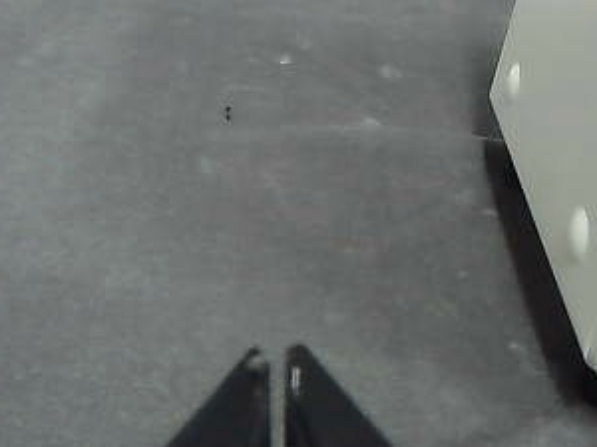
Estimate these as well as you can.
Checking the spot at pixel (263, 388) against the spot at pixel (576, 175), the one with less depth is the spot at pixel (263, 388).
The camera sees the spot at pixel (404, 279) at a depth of three hundred seventy millimetres.
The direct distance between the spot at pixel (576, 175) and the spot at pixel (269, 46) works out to two hundred sixty-five millimetres.
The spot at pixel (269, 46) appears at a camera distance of five hundred forty-nine millimetres.
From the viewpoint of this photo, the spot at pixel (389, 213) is four hundred eight millimetres away.
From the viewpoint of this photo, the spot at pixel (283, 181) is four hundred nineteen millimetres away.
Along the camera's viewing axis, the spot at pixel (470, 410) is three hundred fourteen millimetres out.
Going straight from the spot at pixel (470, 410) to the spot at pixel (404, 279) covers seventy-one millimetres.
